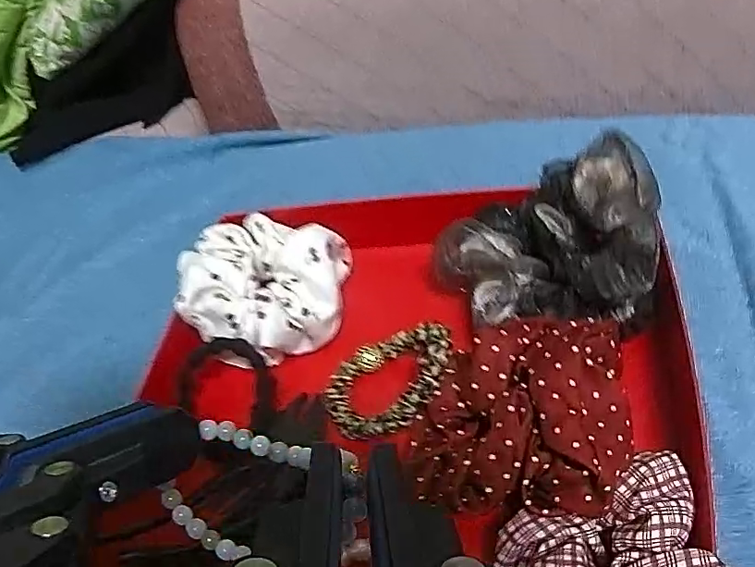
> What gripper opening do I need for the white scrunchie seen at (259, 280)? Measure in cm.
8.0 cm
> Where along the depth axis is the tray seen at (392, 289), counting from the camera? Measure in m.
0.289 m
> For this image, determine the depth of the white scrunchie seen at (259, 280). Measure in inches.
10.5 in
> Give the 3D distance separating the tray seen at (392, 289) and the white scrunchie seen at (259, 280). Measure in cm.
6.9 cm
